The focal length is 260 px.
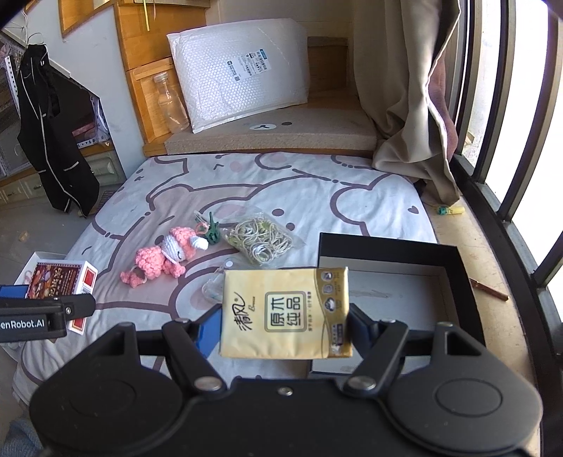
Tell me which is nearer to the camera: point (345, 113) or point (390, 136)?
point (390, 136)

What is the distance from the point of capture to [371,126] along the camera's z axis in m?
0.60

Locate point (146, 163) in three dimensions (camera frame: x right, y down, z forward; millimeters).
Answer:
(-409, -231, 651)

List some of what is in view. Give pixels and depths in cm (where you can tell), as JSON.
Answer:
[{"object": "bed", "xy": [316, 196], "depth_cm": 48.9}, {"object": "pale floor", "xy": [32, 219]}]

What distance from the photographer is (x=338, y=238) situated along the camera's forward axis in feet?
1.05

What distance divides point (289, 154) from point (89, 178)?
692 millimetres

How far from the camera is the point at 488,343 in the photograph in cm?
31.1

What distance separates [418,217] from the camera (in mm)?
448

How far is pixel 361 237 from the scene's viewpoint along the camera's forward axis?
1.039 feet

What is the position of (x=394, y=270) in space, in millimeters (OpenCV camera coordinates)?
(152, 39, 347)

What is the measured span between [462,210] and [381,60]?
44.3 cm

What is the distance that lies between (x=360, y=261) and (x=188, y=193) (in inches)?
14.83

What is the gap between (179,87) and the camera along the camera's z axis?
1.917 feet

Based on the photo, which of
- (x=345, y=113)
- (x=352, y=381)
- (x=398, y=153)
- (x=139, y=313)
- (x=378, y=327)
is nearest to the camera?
(x=352, y=381)

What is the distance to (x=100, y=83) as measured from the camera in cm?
50.2

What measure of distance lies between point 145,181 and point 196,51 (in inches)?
15.21

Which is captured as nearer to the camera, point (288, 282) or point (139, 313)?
point (288, 282)

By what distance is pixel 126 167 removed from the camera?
0.72 m
